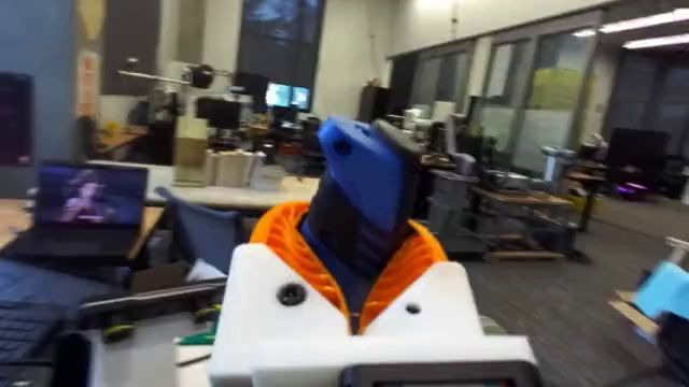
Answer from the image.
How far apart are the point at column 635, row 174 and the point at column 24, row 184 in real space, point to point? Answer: About 686 cm.
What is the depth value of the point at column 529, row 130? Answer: About 517 cm.
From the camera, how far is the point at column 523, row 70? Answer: About 520 cm.
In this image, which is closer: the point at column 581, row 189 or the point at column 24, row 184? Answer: The point at column 24, row 184.
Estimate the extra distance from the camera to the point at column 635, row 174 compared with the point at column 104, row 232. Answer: About 437 cm.
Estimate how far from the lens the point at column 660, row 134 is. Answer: About 565 cm.
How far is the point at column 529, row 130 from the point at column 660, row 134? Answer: About 216 cm.
